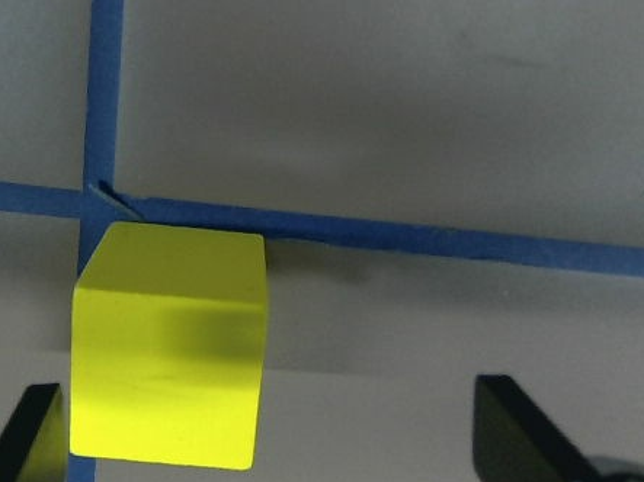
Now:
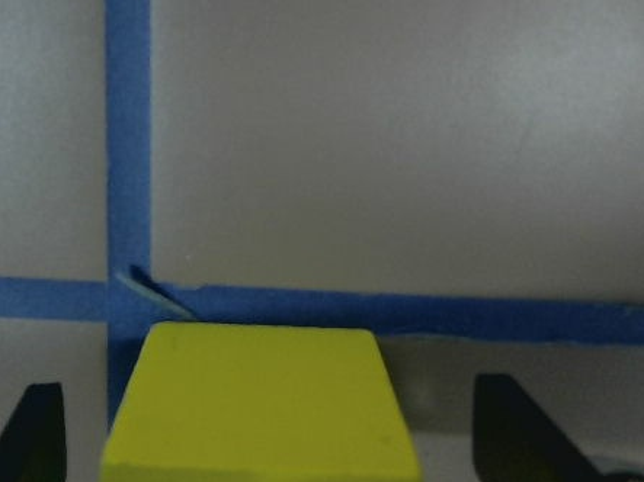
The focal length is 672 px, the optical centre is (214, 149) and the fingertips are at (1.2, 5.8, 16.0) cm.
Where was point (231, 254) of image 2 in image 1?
[171, 177]
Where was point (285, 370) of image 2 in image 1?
[202, 255]
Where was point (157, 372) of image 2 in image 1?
[113, 247]
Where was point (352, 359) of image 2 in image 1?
[243, 248]
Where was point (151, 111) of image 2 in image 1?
[120, 73]
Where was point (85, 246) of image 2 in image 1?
[67, 164]
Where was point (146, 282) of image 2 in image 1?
[109, 192]
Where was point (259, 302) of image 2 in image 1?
[187, 211]
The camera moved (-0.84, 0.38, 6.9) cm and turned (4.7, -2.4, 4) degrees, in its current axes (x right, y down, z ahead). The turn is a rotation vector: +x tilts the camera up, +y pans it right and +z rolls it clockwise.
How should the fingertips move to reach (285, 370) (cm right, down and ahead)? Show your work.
In image 1: (202, 255)
Lens distortion: small
With the camera's turn undone = (202, 255) rotated by (-4.7, 2.4, -4) degrees = (240, 312)
Parallax in y = 312 − 370 = -58 px
Pixels from centre = 312 − 149 = 163 px
Depth = (focal length × move down − pixels from centre × move ahead) ÷ parallax = (672 × 0.38 − 163 × 6.9) ÷ (-58) = (255.36 − 1124.7) ÷ (-58) = -869.34 ÷ (-58) = 15.0 cm
Right of the camera = (x − centre x) × depth ÷ focal length = (285 − 214) × 15.0 ÷ 672 = 1.6 cm
Down from the camera = (y − centre y) × depth ÷ focal length = (370 − 149) × 15.0 ÷ 672 = 4.9 cm
Offset = (right, down, depth) − fingertips = (1.6, 4.9, 15.0) − (1.2, 5.8, 16.0) = (0.4, -0.9, -1.0) cm
Would the fingertips close on that exact spot? maybe
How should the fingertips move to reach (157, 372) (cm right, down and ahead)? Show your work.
In image 1: (113, 247)
Lens distortion: small
With the camera's turn undone = (113, 247) rotated by (-4.7, 2.4, -4) degrees = (149, 309)
Parallax in y = 309 − 372 = -63 px
Pixels from centre = 309 − 149 = 160 px
Depth = (focal length × move down − pixels from centre × move ahead) ÷ parallax = (672 × 0.38 − 160 × 6.9) ÷ (-63) = (255.36 − 1104) ÷ (-63) = -848.64 ÷ (-63) = 13.5 cm
Right of the camera = (x − centre x) × depth ÷ focal length = (157 − 214) × 13.5 ÷ 672 = -1.1 cm
Down from the camera = (y − centre y) × depth ÷ focal length = (372 − 149) × 13.5 ÷ 672 = 4.5 cm
Offset = (right, down, depth) − fingertips = (-1.1, 4.5, 13.5) − (1.2, 5.8, 16.0) = (-2.3, -1.3, -2.5) cm
Would the fingertips close on that exact spot? maybe
